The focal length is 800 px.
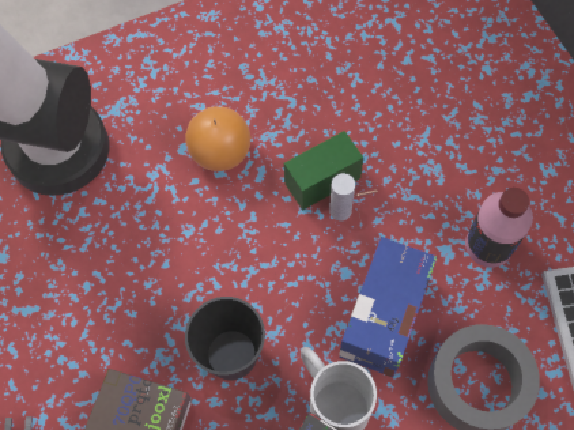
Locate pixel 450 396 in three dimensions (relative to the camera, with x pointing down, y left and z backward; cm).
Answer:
(19.2, -17.3, -84.5)

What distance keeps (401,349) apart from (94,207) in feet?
1.368

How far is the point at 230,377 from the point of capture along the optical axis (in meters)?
0.863

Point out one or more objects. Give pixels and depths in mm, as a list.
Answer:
- cylinder (342, 196): 914 mm

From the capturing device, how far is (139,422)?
2.774 feet

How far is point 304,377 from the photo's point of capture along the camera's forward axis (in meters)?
0.904

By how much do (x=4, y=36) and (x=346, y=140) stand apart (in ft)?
1.306

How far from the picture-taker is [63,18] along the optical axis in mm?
2194

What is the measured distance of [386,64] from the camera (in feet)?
3.502

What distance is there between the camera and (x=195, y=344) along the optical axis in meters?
0.862

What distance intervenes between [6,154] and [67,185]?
85mm

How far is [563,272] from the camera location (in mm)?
932

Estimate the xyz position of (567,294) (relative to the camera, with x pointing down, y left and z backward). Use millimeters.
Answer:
(92, -323, -919)

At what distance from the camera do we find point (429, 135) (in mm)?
1024
